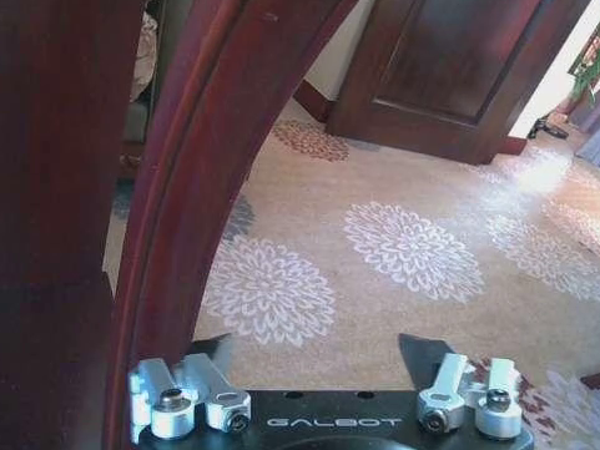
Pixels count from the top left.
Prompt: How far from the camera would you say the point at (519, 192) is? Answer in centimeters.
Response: 214.1 centimeters

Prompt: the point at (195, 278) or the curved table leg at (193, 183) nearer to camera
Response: the curved table leg at (193, 183)

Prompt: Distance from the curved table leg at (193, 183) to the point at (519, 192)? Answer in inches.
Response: 81.8 inches

